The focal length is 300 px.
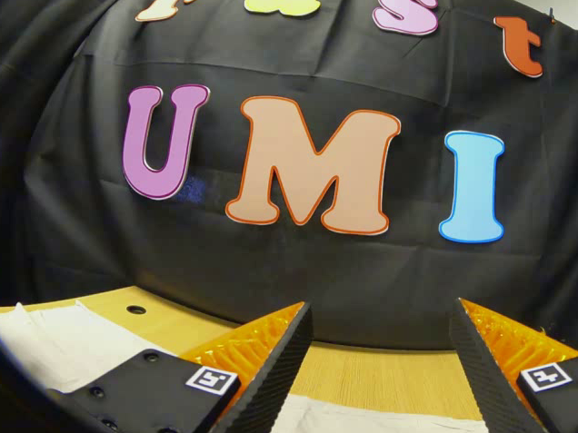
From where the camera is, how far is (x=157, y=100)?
0.649 meters

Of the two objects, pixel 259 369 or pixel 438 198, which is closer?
pixel 259 369

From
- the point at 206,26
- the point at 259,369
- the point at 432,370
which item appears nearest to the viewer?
the point at 259,369

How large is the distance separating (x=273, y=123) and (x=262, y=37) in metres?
0.283

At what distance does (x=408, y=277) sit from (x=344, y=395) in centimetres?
32.2

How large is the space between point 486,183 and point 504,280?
0.282 meters

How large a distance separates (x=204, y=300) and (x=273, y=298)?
0.673ft

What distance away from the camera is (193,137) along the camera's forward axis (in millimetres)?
645

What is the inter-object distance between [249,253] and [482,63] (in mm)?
831

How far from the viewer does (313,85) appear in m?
0.592

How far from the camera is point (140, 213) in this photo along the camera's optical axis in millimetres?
709

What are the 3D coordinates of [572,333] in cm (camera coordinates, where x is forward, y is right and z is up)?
(51.9, 81.8, -48.6)

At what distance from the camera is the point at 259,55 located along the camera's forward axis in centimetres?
61.4

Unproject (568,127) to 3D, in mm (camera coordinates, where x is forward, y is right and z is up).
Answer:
(537, 830, 293)

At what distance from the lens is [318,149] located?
599 millimetres

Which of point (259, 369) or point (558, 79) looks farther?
point (558, 79)

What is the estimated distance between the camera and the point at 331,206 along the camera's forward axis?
1.995 ft

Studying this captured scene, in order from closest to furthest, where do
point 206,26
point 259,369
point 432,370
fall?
point 259,369
point 432,370
point 206,26

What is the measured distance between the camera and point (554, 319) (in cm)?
56.3

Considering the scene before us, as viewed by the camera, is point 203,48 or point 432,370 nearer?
point 432,370

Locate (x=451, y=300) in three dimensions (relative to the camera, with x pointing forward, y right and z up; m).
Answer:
(0.565, 0.349, -0.233)

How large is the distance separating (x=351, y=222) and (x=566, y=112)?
0.814 m

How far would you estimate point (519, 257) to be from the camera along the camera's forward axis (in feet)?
1.782
